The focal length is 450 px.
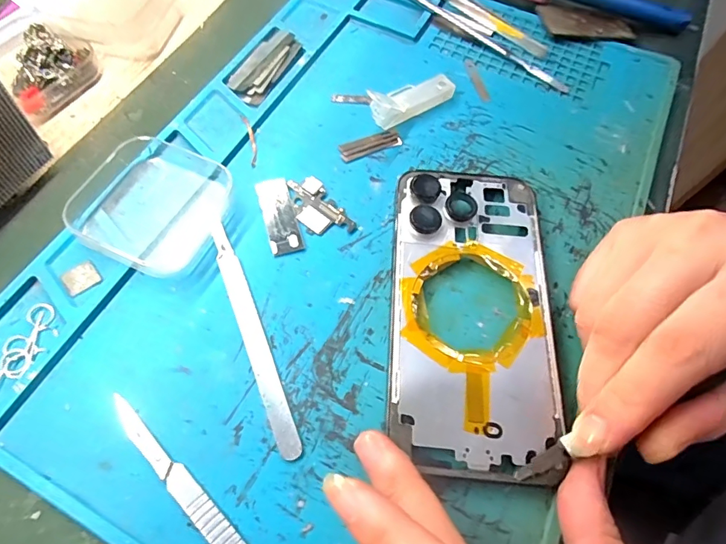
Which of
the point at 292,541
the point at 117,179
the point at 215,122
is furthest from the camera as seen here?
the point at 215,122

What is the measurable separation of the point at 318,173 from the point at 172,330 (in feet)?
0.36

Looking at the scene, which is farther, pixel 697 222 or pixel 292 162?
pixel 292 162

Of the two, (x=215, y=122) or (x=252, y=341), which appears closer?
(x=252, y=341)

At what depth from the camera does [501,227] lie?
0.749 ft

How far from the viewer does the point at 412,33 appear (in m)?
0.30

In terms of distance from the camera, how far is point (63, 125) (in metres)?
0.25

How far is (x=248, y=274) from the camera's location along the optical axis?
21.1cm

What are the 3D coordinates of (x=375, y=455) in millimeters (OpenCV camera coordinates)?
(4, 68, 170)

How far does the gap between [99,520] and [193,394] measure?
53 millimetres

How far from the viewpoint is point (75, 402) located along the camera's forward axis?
178 mm

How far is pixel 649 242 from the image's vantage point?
0.609 ft

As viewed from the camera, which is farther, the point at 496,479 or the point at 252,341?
the point at 252,341

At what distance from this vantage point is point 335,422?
186mm

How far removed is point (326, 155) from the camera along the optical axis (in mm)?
249

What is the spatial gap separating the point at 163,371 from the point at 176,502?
51 millimetres

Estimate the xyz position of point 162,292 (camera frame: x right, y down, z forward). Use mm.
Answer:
(-92, 10, 203)

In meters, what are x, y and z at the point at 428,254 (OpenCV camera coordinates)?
(0.031, -0.008, 0.217)

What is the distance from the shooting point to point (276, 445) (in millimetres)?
179

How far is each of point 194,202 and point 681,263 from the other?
0.21 m

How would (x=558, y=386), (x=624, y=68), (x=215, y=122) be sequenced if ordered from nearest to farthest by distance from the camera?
(x=558, y=386), (x=215, y=122), (x=624, y=68)

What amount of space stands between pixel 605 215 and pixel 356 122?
0.14 m

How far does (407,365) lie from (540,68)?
0.22 m
